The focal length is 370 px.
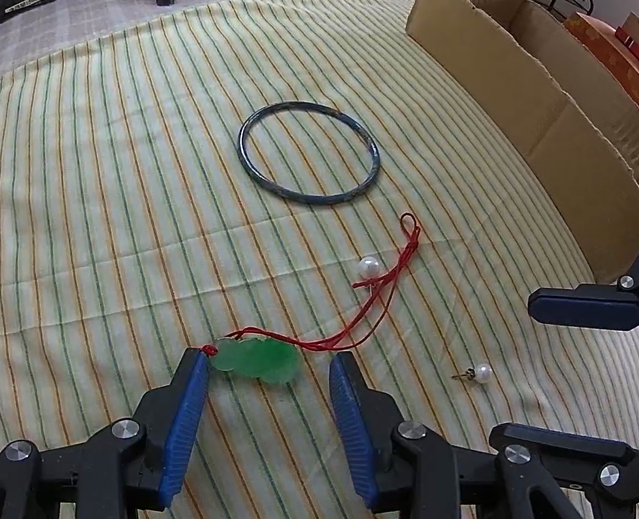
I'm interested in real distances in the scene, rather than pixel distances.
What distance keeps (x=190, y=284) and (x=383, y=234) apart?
0.273ft

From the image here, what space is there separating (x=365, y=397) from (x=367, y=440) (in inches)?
0.65

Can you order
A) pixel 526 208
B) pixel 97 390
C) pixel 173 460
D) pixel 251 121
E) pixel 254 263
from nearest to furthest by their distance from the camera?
pixel 173 460 < pixel 97 390 < pixel 254 263 < pixel 251 121 < pixel 526 208

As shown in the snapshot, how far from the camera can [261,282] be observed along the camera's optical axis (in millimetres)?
136

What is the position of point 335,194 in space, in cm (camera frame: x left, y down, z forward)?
(-0.7, -2.9, 16.1)

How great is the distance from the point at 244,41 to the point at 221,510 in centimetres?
25.4

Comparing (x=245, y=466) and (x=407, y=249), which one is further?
(x=407, y=249)

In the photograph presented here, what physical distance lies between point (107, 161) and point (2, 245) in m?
0.064

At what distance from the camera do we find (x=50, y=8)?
215 millimetres

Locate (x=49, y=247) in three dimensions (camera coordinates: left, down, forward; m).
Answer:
(0.110, -0.005, 0.122)

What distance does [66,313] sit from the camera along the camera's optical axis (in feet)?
0.370

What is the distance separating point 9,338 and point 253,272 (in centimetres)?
10.3

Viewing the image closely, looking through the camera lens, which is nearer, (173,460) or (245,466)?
(173,460)

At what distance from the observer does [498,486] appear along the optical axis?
0.205 ft

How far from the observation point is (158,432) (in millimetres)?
72

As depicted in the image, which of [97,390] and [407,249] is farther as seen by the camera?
[407,249]

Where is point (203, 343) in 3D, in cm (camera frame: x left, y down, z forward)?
(4.0, 2.9, 12.2)

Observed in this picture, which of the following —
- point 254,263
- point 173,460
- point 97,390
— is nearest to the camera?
point 173,460

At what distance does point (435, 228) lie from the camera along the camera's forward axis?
0.167 m

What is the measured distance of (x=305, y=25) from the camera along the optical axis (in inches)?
9.16

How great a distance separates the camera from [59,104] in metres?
0.157

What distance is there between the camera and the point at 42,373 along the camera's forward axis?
10.1 cm

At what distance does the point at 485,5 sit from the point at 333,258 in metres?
0.311
